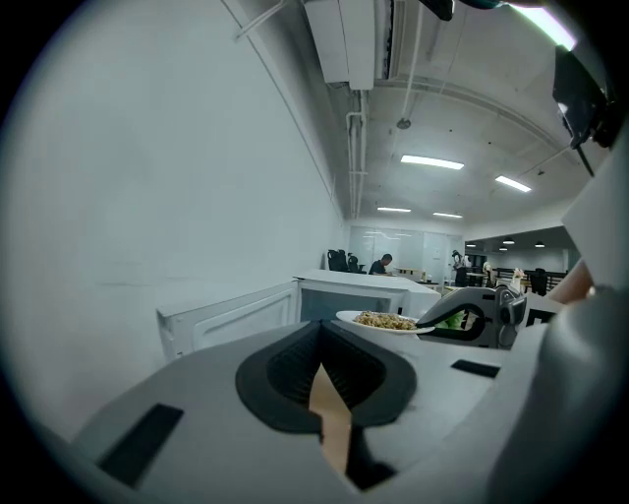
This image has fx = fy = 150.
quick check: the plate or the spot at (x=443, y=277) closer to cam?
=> Should be the plate.
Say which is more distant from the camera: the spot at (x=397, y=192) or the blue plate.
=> I can't answer that: there isn't a blue plate in the photo.
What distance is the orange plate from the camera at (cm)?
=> I'd need a view that shows the orange plate, and this one doesn't.
